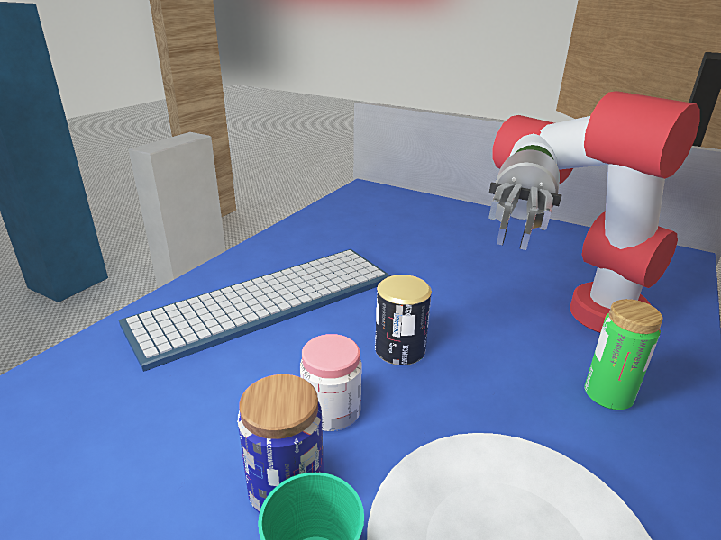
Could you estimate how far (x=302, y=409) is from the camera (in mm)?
463

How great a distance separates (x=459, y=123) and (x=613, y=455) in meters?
0.831

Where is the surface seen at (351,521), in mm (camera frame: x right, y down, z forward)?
(-8, 225, 452)

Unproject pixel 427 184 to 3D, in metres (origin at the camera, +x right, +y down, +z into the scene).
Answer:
(0.172, -0.221, 1.303)

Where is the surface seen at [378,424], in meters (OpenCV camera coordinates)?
(0.021, 0.189, 0.619)

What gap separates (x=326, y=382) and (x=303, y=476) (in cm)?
12.3

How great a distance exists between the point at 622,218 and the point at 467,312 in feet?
0.885

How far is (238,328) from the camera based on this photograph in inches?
29.99

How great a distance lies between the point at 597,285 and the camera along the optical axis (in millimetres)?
794

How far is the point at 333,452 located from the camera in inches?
22.88

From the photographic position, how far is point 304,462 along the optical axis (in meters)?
0.473

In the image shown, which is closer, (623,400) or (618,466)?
(618,466)

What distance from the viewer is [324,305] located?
0.843m

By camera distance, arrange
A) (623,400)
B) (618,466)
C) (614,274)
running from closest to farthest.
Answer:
(618,466) → (623,400) → (614,274)

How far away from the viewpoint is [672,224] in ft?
3.465

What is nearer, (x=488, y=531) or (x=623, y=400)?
(x=488, y=531)

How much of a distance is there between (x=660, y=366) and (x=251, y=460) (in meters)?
0.586

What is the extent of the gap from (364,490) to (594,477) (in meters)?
0.243

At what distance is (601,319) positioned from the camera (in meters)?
0.777

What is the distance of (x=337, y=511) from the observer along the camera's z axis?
469 millimetres

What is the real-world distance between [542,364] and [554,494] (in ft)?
0.735

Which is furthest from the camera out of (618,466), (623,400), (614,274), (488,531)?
(614,274)
